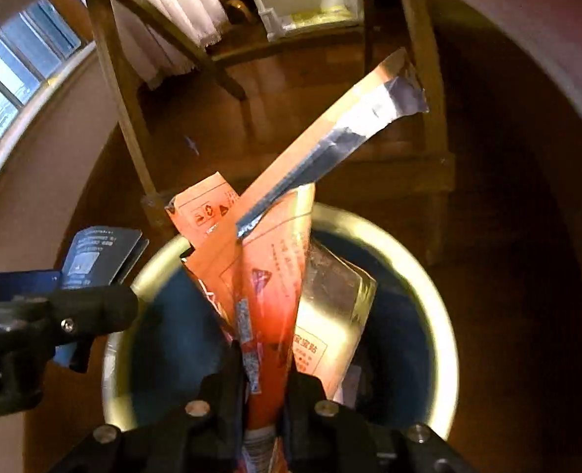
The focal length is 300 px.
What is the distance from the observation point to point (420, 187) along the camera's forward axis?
32.3 cm

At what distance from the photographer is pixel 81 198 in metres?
0.63

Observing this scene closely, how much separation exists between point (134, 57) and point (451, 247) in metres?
1.03

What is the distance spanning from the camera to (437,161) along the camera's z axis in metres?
0.31

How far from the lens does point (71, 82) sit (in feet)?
1.91

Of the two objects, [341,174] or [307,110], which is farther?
[307,110]

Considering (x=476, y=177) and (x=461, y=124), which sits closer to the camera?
(x=476, y=177)

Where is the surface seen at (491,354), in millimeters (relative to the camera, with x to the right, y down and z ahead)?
(278, 147, 320)

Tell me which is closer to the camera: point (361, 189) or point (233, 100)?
point (361, 189)

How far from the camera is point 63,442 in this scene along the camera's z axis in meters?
0.38

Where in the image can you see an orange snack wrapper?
(264, 287)

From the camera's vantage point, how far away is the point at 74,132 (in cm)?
61.7

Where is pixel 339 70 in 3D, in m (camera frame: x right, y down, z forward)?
(0.139, -0.454, 0.729)

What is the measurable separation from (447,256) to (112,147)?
0.87m

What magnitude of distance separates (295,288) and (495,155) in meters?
0.59

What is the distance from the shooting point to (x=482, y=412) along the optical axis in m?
0.28

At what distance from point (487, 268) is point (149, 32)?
1.05 m

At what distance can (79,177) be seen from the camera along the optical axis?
64.0 cm
